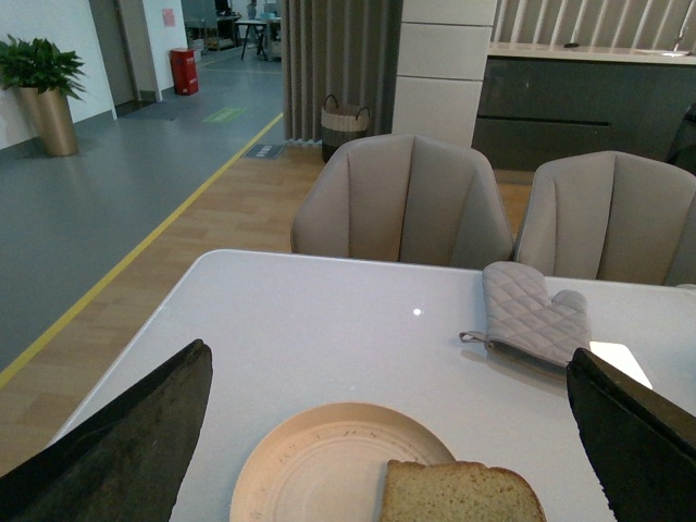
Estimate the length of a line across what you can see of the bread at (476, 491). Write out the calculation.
Physical span ≈ 13.2 cm
Opposite edges: (384, 491), (532, 491)
Span in the image = 532 − 384 = 148 px
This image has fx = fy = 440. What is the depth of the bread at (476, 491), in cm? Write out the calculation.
Distance = focal length × physical span / span in the image = 440 × 13.2 / 148 = 39.2 cm
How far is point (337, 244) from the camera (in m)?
0.985
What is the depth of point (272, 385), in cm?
56.2
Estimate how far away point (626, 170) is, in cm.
90.0
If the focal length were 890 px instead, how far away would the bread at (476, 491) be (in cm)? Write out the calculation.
Distance = focal length × physical span / span in the image = 890 × 13.2 / 148 = 79.4 cm
